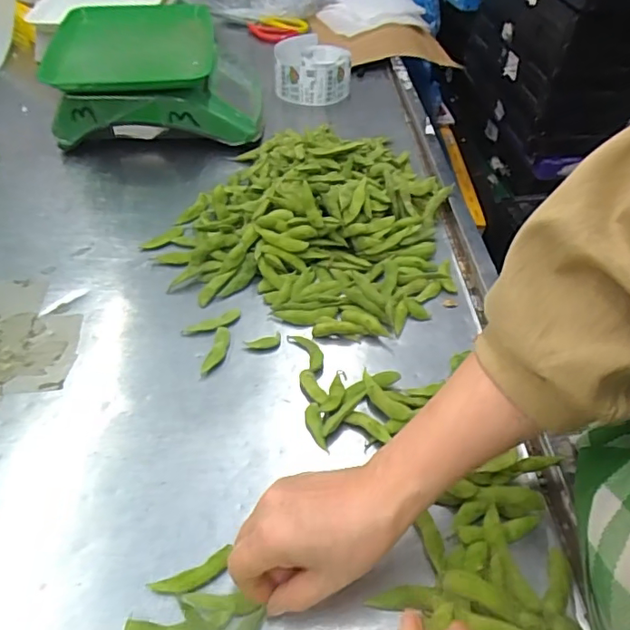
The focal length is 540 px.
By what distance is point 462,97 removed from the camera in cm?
133.4

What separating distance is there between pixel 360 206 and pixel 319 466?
0.305 meters

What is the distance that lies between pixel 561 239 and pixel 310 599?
260mm

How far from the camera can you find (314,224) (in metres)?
0.598

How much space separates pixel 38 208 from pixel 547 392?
635 millimetres

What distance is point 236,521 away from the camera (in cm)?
40.4

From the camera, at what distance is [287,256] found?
0.593 metres

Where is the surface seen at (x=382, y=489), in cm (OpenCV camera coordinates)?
(4.0, 10.4, 32.0)

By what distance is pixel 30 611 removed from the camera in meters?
0.358

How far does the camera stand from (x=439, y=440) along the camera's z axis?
1.056 ft

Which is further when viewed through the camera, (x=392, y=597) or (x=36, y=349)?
(x=36, y=349)

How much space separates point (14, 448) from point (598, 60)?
1006 mm

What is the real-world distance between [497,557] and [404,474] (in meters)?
0.111

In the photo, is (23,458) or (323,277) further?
(323,277)

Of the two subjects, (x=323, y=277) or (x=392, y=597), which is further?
(x=323, y=277)

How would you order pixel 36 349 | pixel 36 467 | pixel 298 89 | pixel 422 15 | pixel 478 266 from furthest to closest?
1. pixel 422 15
2. pixel 298 89
3. pixel 478 266
4. pixel 36 349
5. pixel 36 467

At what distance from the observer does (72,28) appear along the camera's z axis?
2.729 ft

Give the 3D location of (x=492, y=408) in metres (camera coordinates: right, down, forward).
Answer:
(0.104, 0.055, 0.317)

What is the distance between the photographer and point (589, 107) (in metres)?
0.973

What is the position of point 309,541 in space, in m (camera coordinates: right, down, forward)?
(-0.003, 0.131, 0.311)

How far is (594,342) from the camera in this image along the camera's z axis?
0.296m

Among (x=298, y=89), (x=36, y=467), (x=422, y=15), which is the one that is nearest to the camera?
(x=36, y=467)

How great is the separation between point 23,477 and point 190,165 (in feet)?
1.631
